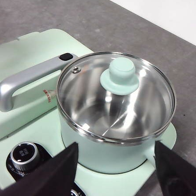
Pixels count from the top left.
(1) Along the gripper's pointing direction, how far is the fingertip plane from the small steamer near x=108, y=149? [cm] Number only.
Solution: 8.5
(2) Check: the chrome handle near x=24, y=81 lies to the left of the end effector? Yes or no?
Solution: yes
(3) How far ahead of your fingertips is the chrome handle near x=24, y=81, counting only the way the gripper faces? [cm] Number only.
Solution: 16.4
